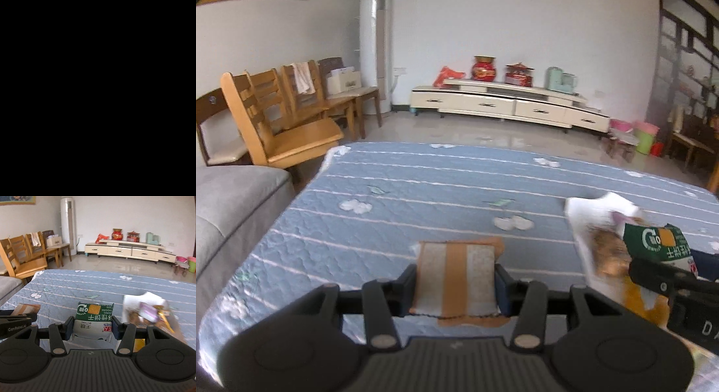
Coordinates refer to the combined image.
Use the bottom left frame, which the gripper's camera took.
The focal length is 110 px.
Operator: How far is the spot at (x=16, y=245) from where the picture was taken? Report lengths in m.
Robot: 1.28 m.
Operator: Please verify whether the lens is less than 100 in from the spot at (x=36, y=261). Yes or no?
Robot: Yes.
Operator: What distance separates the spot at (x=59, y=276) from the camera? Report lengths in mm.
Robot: 617 mm.
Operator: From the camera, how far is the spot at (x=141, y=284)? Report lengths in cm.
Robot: 52 cm.
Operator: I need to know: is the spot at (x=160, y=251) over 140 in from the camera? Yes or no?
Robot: No.
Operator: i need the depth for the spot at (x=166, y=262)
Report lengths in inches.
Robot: 93 in.
